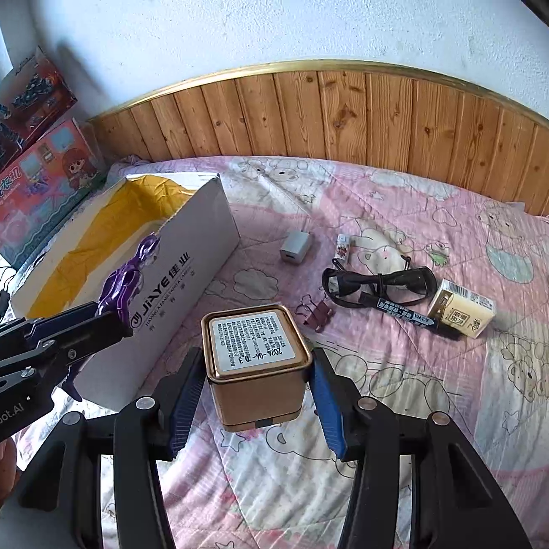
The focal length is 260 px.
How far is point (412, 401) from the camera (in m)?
0.208
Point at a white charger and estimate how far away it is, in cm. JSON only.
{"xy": [297, 245], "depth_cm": 34.6}
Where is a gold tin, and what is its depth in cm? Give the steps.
Location: (256, 355)
Opposite edges: (207, 374), (312, 358)
Size in pixels = √((312 − 207)² + (374 − 358)²) = 106 px
True size ≈ 4.6 cm
Depth = focal length × true size ÷ size in pixels = 260 × 4.6 ÷ 106 = 11.3 cm
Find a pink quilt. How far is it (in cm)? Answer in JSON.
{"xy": [235, 477], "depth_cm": 20.0}
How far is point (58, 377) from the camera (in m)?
0.091
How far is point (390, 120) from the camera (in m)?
0.375
